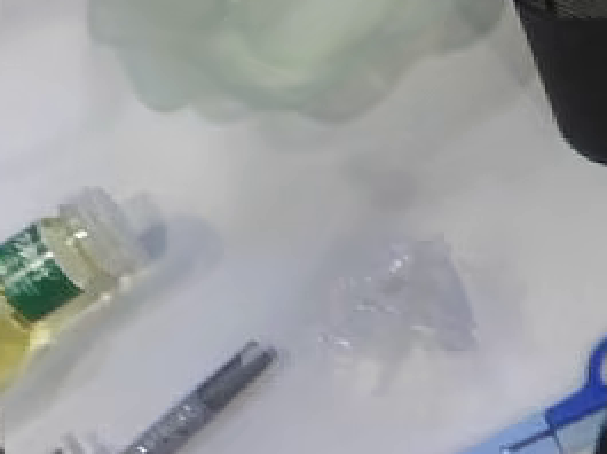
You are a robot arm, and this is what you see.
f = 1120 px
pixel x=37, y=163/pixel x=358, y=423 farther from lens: pixel x=37, y=163
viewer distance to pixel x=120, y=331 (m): 0.532
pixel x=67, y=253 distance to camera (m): 0.512
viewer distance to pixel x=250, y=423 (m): 0.480
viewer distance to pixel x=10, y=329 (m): 0.524
